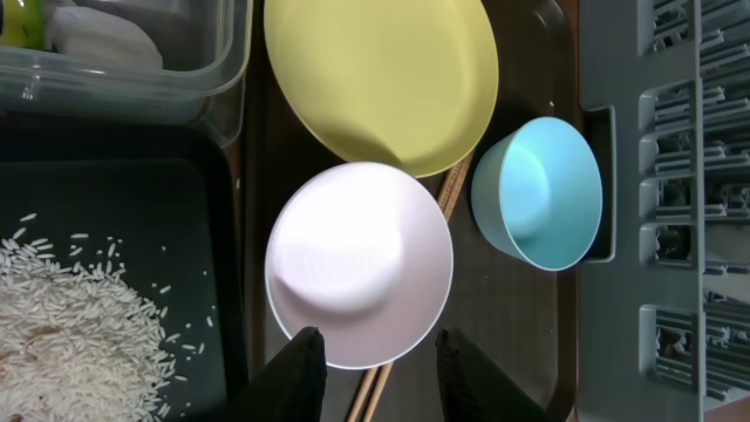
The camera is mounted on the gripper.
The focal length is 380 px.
Does the TCP fall short of the black tray at <129, 183> after 290 millimetres along its heading? Nope.
For this frame, decide whether the end effector is aligned with the white bowl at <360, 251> to within 30 millimetres. Nope.
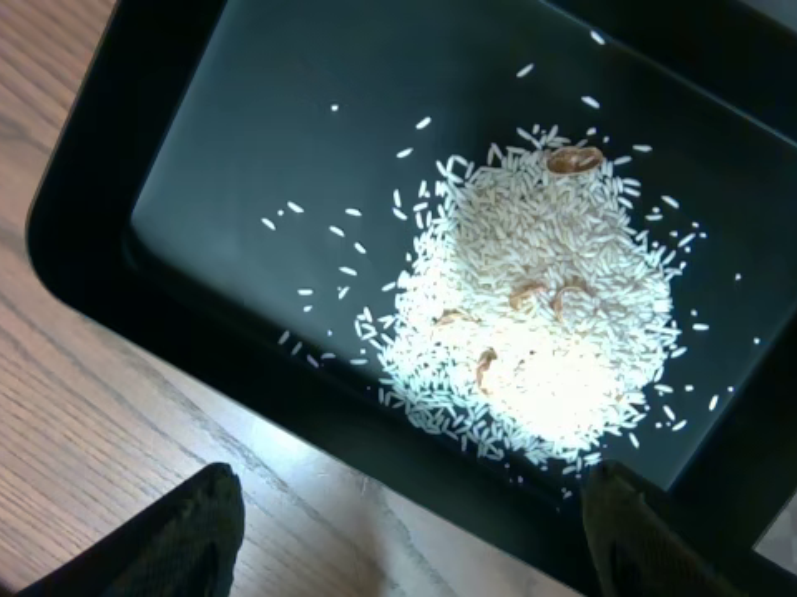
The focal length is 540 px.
Does the TCP fall short of the black tray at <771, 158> after 60 millimetres along its heading? Yep.
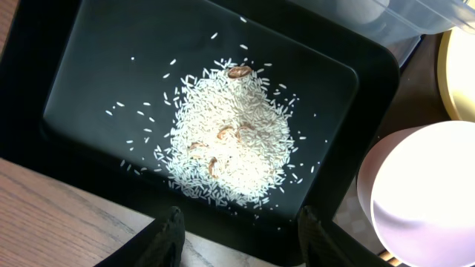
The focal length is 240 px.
Does the TCP fall short of the black tray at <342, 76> after 60 millimetres along its heading? Yep.
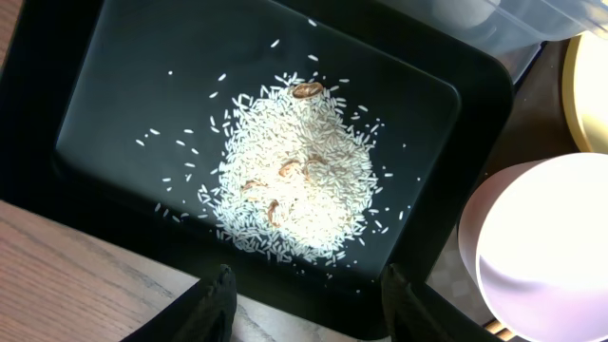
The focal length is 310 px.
Does the TCP fall short of the black tray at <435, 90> after 300 millimetres along its heading? Nope.
